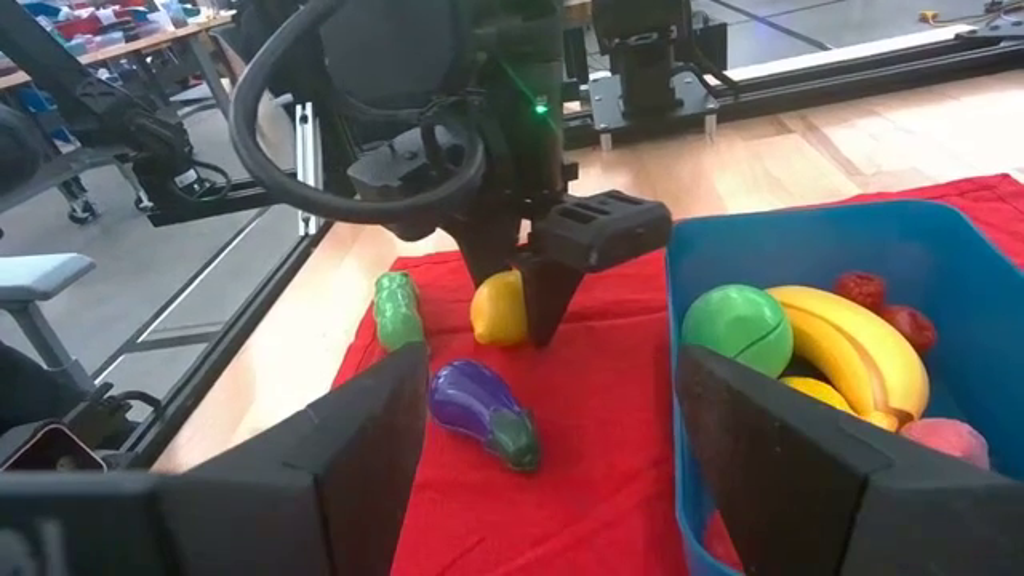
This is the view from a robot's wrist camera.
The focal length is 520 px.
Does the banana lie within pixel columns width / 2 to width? yes
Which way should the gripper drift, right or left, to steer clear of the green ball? left
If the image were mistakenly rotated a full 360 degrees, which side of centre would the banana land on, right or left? right
